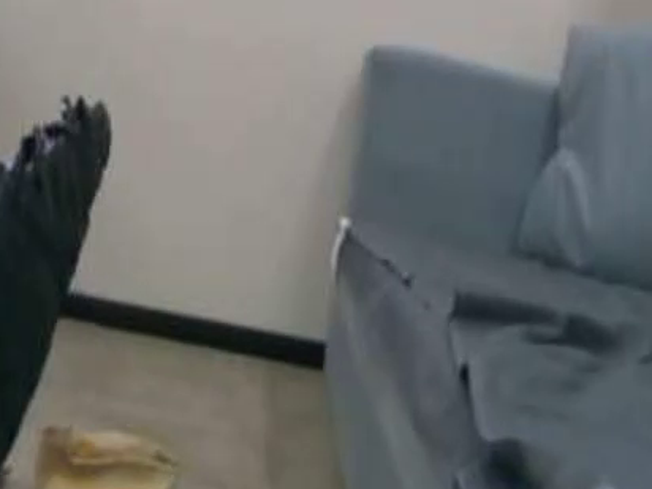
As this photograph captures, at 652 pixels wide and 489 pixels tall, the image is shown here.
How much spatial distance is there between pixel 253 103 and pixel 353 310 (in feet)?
2.353

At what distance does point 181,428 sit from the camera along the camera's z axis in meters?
1.389

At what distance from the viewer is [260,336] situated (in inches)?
71.44

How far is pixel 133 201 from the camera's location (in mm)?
1752

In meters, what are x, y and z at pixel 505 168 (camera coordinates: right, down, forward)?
(0.389, -0.124, 1.645)

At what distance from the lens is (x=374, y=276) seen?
1.059 meters

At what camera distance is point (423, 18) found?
178.1cm

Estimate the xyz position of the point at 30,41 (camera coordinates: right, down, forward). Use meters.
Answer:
(-0.649, -0.337, 1.702)

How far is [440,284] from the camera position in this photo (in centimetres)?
91.6

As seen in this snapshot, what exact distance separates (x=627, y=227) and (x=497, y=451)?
3.085 feet

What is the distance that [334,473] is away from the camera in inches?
53.38

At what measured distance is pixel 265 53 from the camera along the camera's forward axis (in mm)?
1756

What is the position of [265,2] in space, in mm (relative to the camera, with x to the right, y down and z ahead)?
(-139, -418, 1746)

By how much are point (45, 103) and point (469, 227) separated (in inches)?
37.44

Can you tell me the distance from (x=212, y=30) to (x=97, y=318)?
0.549 metres

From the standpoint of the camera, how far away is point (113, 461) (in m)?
1.080

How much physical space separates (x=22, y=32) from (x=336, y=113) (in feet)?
2.322

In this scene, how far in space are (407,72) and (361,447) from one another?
2.696ft
